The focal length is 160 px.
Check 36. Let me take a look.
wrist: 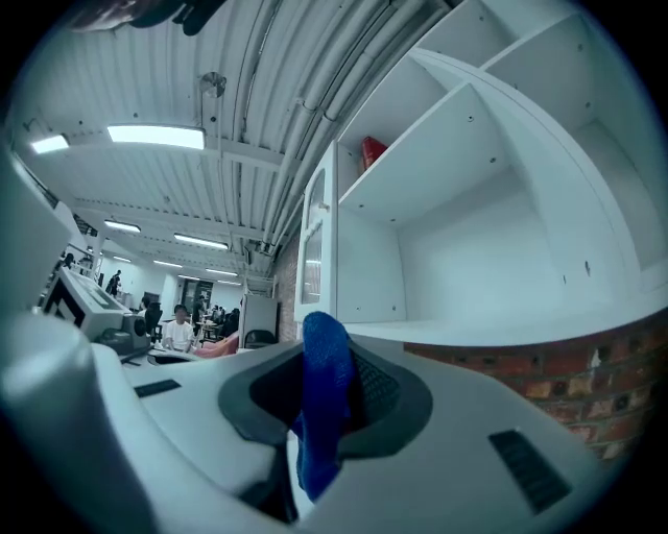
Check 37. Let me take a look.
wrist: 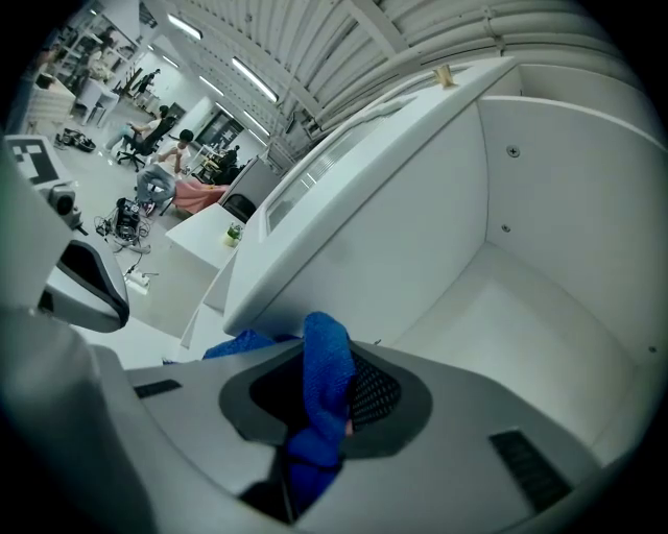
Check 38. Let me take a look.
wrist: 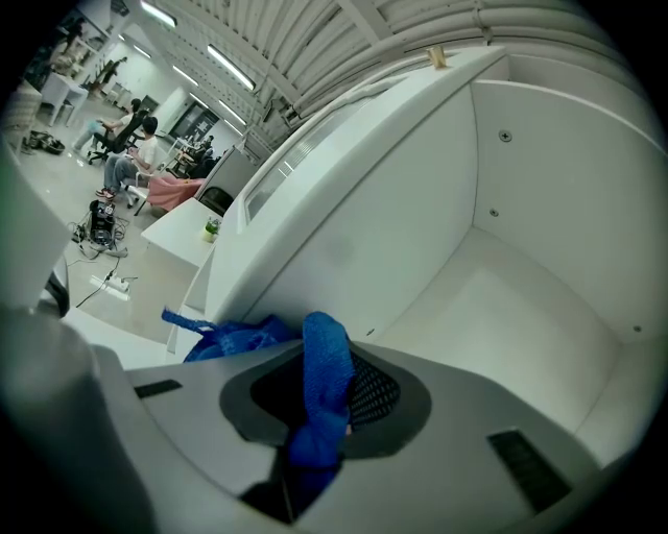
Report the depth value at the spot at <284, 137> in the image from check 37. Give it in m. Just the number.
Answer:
3.2
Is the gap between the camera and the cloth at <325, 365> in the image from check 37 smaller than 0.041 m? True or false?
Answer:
false
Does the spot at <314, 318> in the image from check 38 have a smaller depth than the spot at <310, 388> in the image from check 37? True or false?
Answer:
false
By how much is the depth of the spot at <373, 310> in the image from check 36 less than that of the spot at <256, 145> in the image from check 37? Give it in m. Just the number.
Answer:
3.5
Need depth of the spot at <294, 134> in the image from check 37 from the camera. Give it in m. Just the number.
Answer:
2.8
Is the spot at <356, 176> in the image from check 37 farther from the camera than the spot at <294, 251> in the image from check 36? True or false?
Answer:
false
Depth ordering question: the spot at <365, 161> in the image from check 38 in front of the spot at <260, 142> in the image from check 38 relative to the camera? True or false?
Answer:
true
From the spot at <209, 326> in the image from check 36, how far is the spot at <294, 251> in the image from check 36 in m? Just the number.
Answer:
3.0
